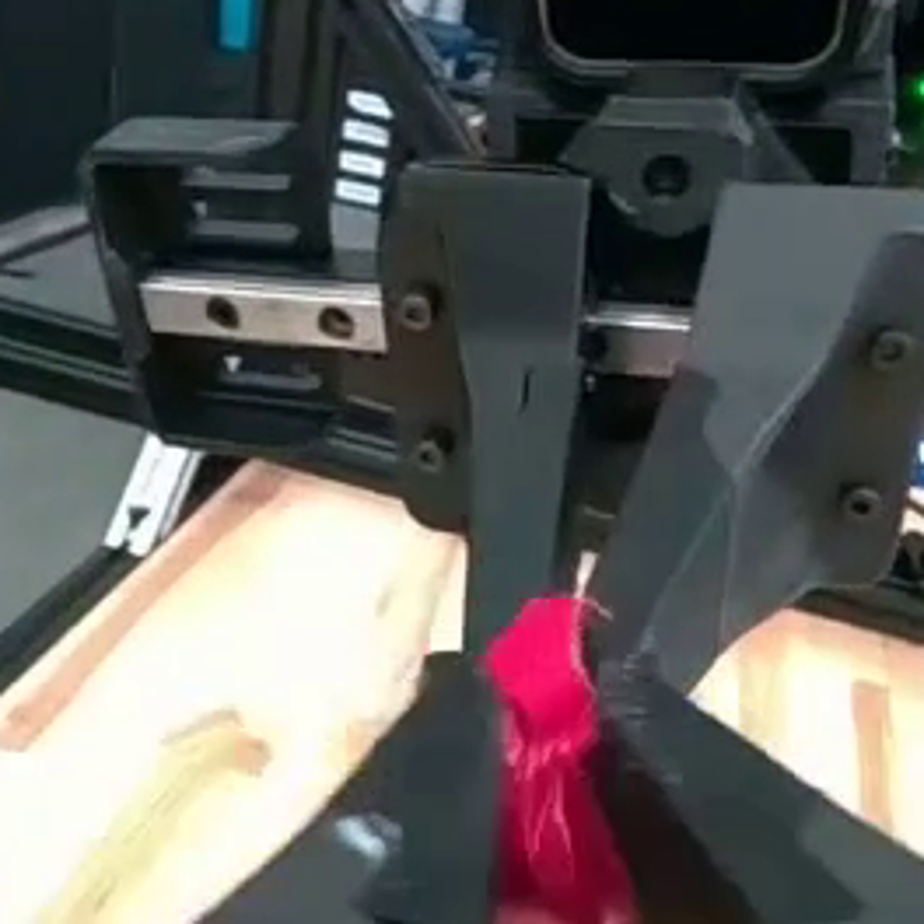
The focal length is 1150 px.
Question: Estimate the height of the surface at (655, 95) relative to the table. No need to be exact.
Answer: 9 in

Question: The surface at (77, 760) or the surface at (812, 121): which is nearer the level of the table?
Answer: The surface at (77, 760)

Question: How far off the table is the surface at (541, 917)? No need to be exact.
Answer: 7 in

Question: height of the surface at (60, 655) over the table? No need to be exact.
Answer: 0 in

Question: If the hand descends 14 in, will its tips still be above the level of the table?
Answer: Nope

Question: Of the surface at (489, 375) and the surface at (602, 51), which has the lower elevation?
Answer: The surface at (489, 375)

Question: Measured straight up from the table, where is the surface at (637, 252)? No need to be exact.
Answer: 9 in

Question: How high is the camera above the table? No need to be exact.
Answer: 10 in

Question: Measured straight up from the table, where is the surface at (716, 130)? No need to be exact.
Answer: 9 in

